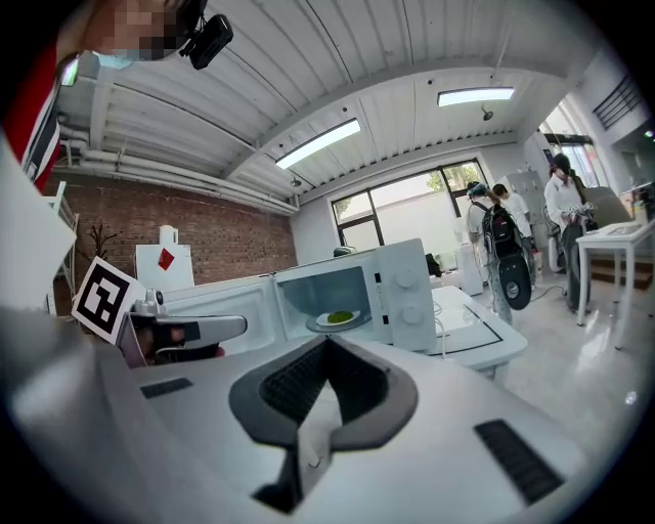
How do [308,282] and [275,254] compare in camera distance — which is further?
[275,254]

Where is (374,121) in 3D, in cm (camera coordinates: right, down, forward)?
(63.6, -180.6, 159.7)

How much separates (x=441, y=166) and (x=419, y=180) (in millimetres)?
539

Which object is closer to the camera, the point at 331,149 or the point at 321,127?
the point at 321,127

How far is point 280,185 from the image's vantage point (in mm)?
2829

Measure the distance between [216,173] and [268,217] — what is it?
1318 millimetres

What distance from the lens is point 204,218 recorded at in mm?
1834

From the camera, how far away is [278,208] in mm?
3027

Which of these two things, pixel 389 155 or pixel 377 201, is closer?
pixel 389 155

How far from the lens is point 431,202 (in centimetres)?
246.3

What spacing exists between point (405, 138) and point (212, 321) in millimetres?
3057

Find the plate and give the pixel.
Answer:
(321,319)

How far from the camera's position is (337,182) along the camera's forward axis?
9.928 feet

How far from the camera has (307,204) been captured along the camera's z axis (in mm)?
3476

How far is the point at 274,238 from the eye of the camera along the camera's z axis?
3106 mm

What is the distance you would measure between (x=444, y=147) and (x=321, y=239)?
303.9 cm

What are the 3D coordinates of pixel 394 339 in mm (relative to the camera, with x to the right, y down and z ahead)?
(139, 165, 277)

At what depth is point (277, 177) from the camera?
2516 mm
